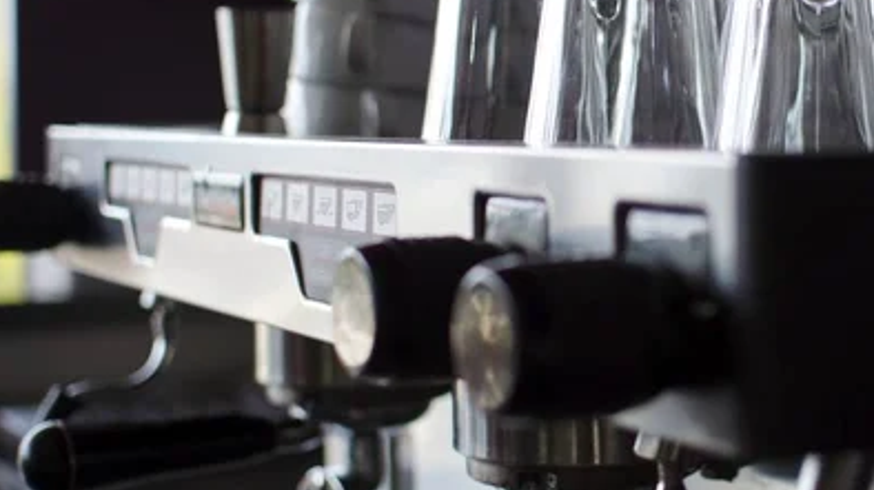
In this picture, how far from the camera is the machine control panel seen at (322, 222)?
43.6 in
Please tell me the depth of the spot at (502, 351) as seen from the camera.
32.2 in
When you look at this photo, can you tell me which of the two, the spot at (513, 304) or the spot at (358, 49), is positioned farther away from the camera that took it?
The spot at (358, 49)
is the steam wand seen at (87, 391) nearer to camera compared to the spot at (695, 222)
Nope
Using depth, how far is the machine control panel seen at (322, 222) from the spot at (502, 351)?
12.1 in
